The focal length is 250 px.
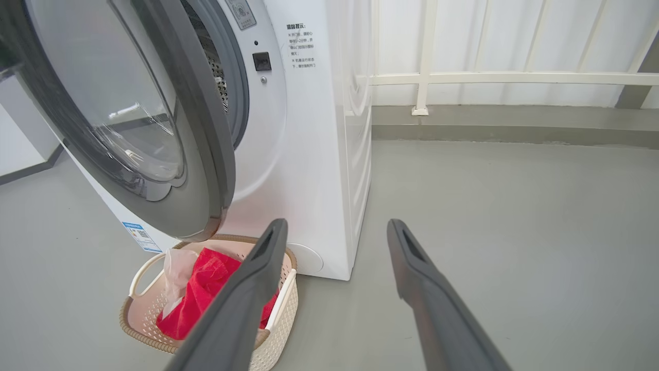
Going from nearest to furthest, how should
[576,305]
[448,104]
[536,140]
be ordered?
[576,305] < [536,140] < [448,104]

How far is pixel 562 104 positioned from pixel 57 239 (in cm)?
211.5

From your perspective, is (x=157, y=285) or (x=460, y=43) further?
(x=460, y=43)

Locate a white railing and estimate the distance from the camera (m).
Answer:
[427,78], 1.061 m

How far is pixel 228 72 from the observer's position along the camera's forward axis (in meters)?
0.362

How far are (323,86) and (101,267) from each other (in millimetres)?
854

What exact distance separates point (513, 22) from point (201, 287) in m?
1.348

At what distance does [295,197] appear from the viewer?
0.448 metres

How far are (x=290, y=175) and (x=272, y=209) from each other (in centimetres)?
9.2

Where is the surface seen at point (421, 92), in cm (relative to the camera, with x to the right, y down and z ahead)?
(41.3, -40.6, 109.6)

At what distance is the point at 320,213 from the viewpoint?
456 mm

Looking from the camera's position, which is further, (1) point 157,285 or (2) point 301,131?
(1) point 157,285

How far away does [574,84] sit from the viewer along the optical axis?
3.385 feet

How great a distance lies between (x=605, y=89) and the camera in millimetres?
1002

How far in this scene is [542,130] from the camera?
98.3cm

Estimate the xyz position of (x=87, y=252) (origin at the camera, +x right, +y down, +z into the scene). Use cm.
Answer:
(-77.5, 21.7, 78.8)

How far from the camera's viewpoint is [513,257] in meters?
0.576

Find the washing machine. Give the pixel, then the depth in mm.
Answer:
(319, 154), 385 mm

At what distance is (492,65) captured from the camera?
3.433 feet
